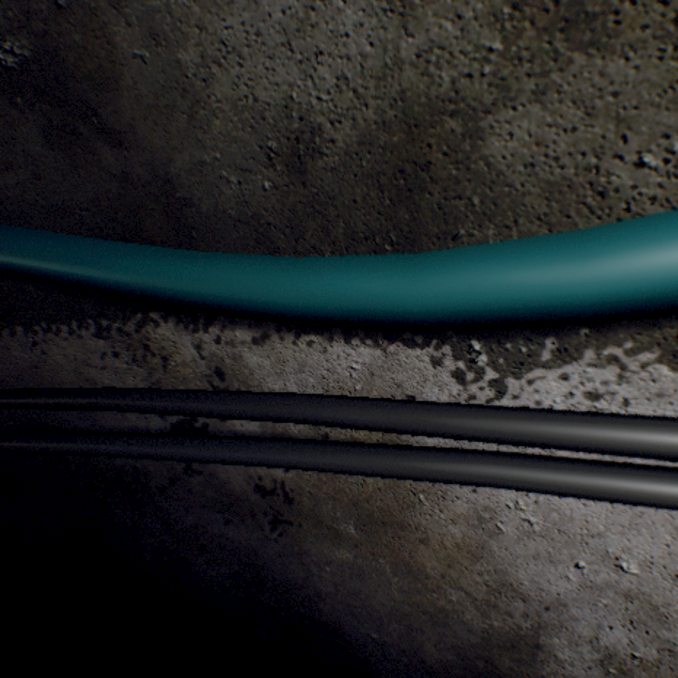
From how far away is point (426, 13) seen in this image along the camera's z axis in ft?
2.18

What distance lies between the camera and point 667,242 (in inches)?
20.2

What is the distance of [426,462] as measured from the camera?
33.8 inches

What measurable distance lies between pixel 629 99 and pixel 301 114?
0.49 m

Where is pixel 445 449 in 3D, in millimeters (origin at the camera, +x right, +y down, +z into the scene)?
(206, 216, 874)

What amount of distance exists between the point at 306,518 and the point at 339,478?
8.8 inches

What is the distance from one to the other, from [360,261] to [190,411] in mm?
640

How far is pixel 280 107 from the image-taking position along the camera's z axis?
827 mm

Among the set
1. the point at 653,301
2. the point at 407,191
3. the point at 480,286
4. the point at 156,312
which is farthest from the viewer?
the point at 156,312

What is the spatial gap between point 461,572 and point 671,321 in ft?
2.50

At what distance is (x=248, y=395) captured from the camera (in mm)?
1066

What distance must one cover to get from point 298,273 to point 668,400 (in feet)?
2.09

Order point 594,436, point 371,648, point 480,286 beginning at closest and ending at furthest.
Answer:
point 480,286, point 594,436, point 371,648

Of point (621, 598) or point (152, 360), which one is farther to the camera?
point (152, 360)

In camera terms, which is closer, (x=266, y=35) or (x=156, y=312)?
(x=266, y=35)

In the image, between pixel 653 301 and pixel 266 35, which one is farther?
pixel 266 35

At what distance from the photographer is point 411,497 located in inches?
42.2

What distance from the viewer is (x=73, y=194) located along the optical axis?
1147 mm

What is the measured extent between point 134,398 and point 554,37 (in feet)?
3.79

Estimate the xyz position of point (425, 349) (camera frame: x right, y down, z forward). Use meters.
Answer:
(0.17, 0.02, 0.89)

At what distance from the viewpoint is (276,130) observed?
2.79 feet

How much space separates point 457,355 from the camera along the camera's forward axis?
2.84ft

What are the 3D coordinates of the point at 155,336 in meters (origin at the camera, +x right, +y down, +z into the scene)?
(-0.48, 0.00, 1.26)
